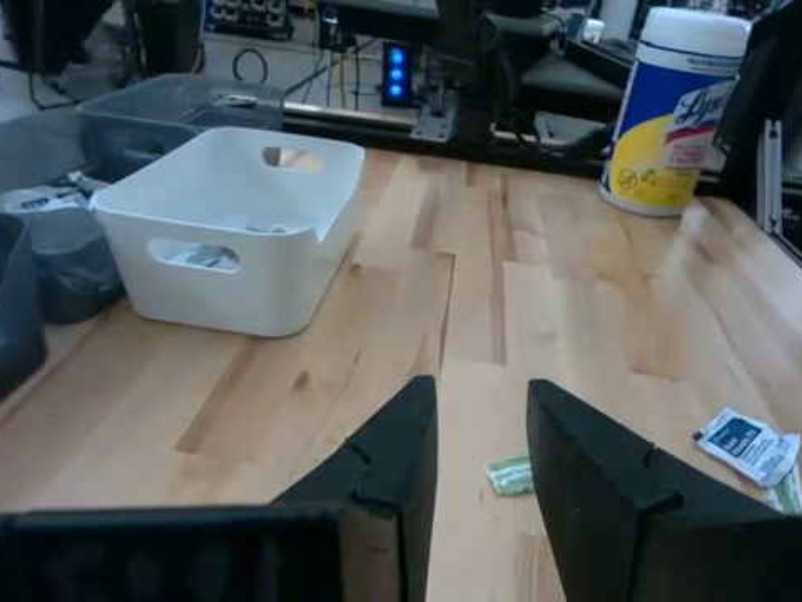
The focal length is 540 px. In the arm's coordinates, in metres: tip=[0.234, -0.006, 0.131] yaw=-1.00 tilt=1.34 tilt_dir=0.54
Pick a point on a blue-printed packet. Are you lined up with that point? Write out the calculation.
Blue-printed packet: at (739, 440)
Going straight down, the gripper lands: below the picture
Error right in the picture ≈ 0.192 m
Error up in the picture ≈ 0.150 m
Picture right, in the arm's axes = (cos(yaw), sin(yaw)) = (cos(-1.00), sin(-1.00)) = (0.540, -0.841)
Picture up, in the arm's axes = (-sin(yaw), cos(yaw)) = (0.841, 0.540)
Move = error right · picture right + error up · picture up = 0.192 · (0.540, -0.841) + 0.150 · (0.841, 0.540) = (0.230, -0.080) m
Goal = tip + move = (0.234, -0.006) + (0.230, -0.080) = (0.464, -0.086) m
Distance to move = √(0.230² + (-0.080)²) = 0.244 m
Lined up (within 0.02 m)? 0.244 ≥ 0.02, so no
